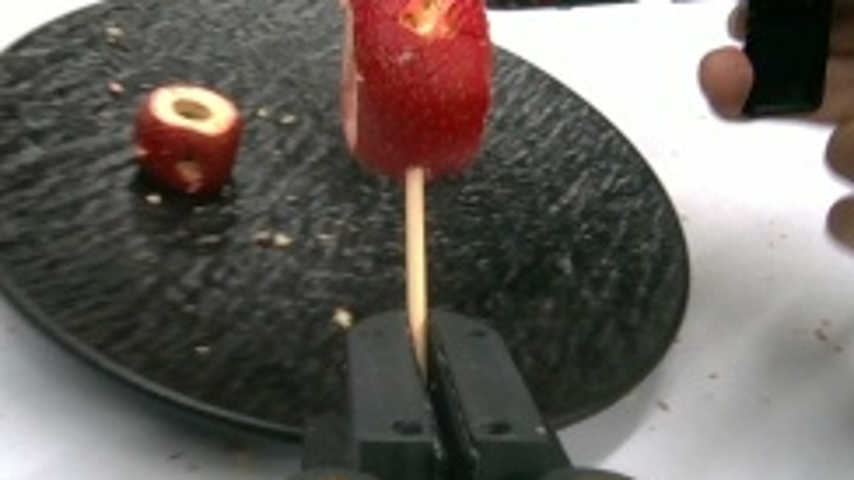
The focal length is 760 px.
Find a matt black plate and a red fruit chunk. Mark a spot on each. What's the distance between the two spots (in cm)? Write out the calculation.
Matt black plate: pixel (194, 289), depth: about 18.5 cm
Red fruit chunk: pixel (414, 61), depth: about 8.5 cm
Offset across the image: about 4.8 cm
Depth offset = 18.5 - 8.5 = 10.0 cm
Total distance = sqrt(offset across the image^2 + depth offset^2) = sqrt(4.8^2 + 10.0^2) = 11.1 cm
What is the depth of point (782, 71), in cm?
18.1
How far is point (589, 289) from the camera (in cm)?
20.8
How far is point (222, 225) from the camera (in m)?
0.207
